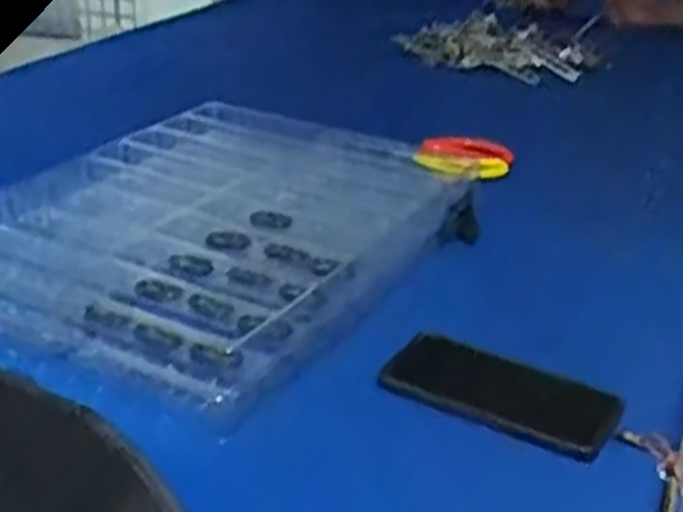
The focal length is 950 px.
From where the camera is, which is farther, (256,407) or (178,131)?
(178,131)

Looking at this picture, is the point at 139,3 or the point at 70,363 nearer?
the point at 70,363

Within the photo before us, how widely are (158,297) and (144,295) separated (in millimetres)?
11

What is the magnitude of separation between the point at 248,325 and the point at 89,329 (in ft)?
0.396

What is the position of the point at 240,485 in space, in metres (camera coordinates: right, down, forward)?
(-0.070, 0.159, 0.655)

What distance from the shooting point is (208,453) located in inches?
25.88

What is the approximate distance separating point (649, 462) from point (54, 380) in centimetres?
42.6

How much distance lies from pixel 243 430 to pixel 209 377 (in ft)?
0.152

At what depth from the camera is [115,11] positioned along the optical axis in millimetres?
2549

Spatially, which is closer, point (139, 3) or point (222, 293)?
point (222, 293)

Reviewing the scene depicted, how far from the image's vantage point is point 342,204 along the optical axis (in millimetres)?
886

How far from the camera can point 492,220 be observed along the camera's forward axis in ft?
3.610

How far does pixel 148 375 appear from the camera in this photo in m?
0.669

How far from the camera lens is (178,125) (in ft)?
3.364

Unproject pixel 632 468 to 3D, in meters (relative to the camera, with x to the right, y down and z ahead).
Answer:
(0.194, 0.141, 0.633)

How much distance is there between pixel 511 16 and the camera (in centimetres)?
171.1

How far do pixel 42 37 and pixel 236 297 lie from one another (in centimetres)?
224.7

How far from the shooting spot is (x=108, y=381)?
684 mm

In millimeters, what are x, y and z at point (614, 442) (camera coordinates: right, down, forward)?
(183, 125, 638)

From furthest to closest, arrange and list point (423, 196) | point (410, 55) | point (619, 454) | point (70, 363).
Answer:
1. point (410, 55)
2. point (423, 196)
3. point (70, 363)
4. point (619, 454)

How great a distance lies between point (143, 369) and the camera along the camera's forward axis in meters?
0.672

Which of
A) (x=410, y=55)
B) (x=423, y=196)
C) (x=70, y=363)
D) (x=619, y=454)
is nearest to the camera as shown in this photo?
(x=619, y=454)

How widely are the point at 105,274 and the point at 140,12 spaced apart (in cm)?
189.0
